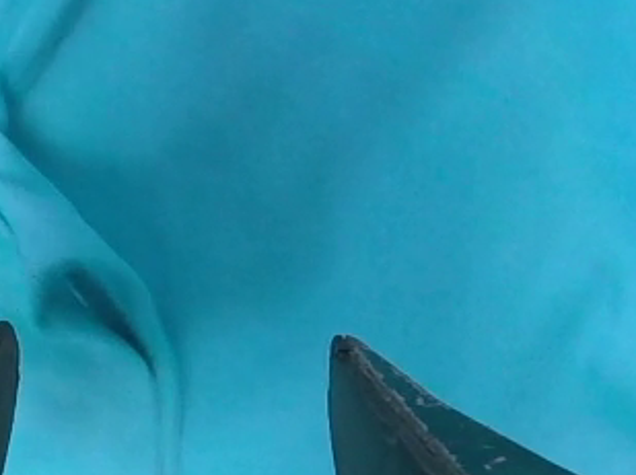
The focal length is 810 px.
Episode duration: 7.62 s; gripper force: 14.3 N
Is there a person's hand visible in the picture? No, none is visible.
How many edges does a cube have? A cube has twelve edges.
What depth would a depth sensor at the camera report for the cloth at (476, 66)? 8.8 inches
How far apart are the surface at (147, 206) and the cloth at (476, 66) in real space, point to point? 3.8 inches
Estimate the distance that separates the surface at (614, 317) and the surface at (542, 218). 1.4 inches
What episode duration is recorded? The recorded episode duration is 7.62 s.
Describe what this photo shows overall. A smooth expanse of turquoise-blue fabric fills most of the view, with folds and shadowed creases along the left side. A dark, pointed gripper finger with scuffed edges rises from the bottom, and a sliver of another dark shape shows at the left edge.
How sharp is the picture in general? Rather soft and slightly blurry
